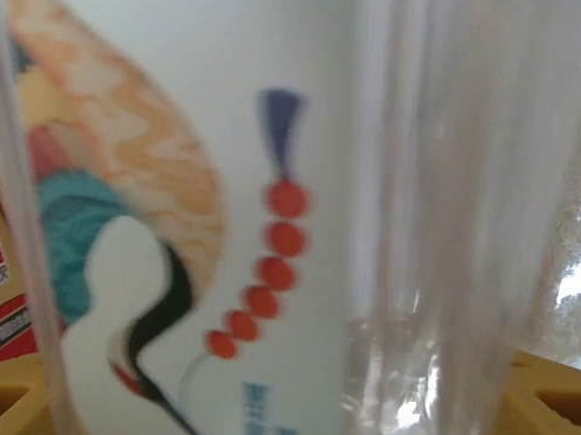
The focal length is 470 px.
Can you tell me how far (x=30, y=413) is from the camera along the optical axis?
6.4cm

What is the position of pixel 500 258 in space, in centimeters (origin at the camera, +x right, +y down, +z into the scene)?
(4.2, 0.8, 9.4)

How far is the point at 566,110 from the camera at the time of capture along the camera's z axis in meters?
0.084

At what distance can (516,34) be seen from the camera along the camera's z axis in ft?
0.270

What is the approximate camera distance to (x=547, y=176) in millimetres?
89

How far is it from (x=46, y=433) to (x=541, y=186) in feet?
0.304

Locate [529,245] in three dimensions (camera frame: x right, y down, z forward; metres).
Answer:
(0.047, 0.006, 0.093)

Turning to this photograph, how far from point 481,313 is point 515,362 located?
0.56 inches

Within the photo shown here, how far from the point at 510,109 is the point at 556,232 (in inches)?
1.02

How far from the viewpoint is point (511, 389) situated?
7.2cm

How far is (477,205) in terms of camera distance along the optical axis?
0.091 m

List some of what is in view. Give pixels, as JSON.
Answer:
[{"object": "crane label", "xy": [197, 170]}]

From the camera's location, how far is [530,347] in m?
0.100

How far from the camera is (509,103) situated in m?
0.086
